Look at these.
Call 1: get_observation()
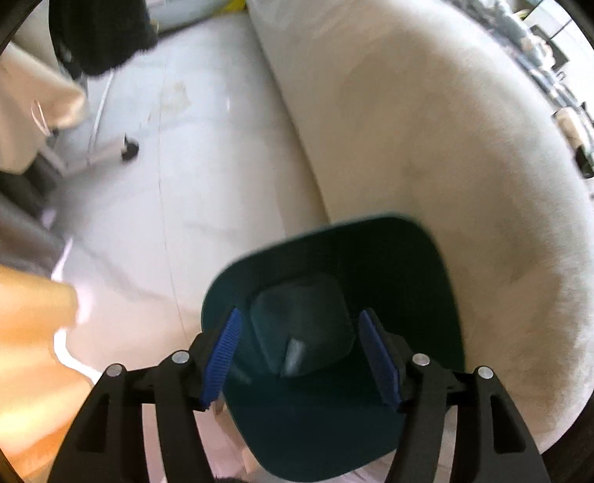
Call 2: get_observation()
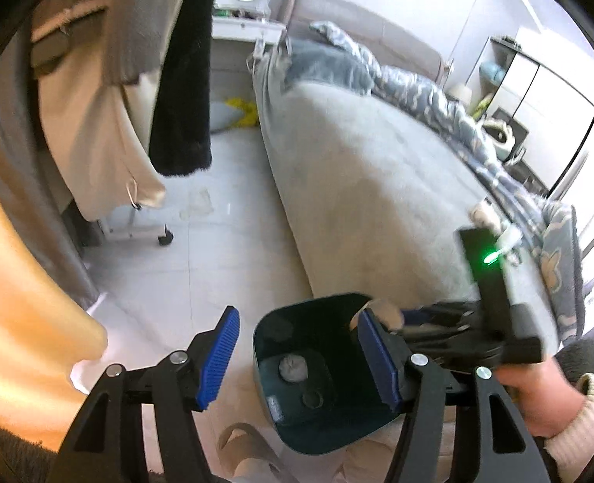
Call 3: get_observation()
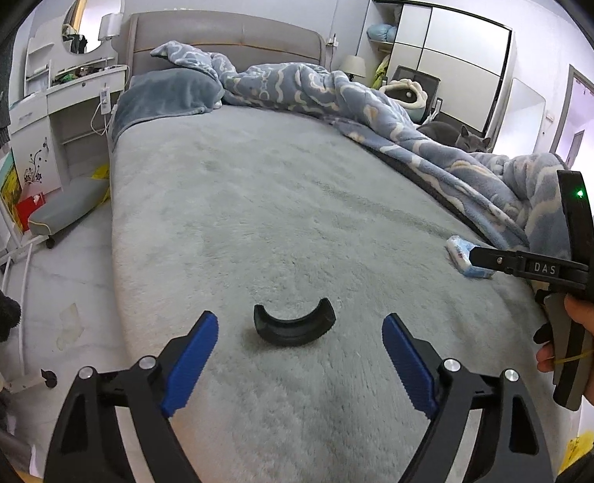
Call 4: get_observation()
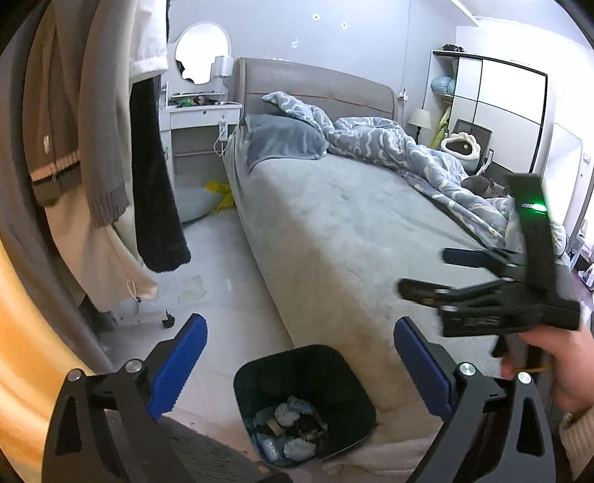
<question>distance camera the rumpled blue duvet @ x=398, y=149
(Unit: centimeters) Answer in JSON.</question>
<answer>{"result_cm": 104.3}</answer>
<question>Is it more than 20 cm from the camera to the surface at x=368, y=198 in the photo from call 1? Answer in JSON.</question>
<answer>{"result": true}</answer>
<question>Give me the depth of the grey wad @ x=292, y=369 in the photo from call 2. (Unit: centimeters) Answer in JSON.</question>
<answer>{"result_cm": 49.7}</answer>
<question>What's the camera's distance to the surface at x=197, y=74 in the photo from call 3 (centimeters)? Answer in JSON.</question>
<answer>{"result_cm": 69.2}</answer>
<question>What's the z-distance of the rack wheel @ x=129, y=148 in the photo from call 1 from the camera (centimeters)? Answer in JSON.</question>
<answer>{"result_cm": 42.7}</answer>
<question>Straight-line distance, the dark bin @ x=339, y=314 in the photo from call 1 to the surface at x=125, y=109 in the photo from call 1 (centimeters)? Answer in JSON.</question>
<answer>{"result_cm": 79.2}</answer>
